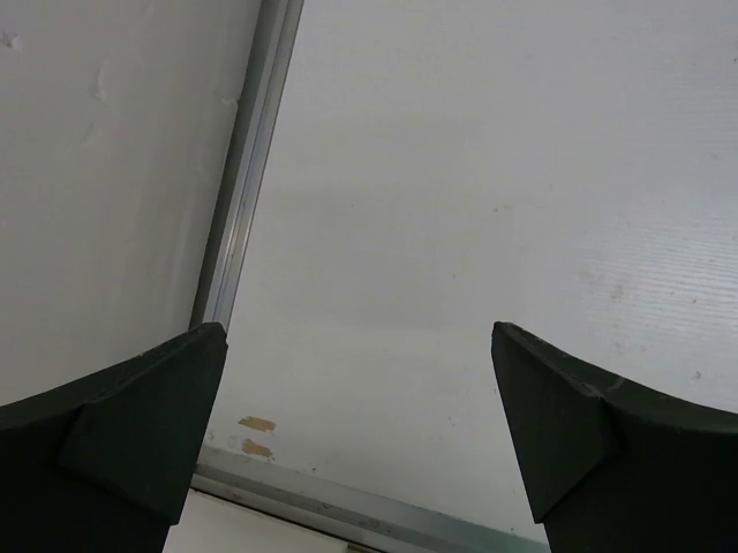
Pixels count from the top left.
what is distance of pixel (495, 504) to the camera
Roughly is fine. 28 centimeters
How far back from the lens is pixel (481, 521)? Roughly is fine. 28 centimeters
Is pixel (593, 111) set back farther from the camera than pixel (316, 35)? No
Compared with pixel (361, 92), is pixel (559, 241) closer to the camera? Yes
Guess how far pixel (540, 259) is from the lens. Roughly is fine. 30 centimeters
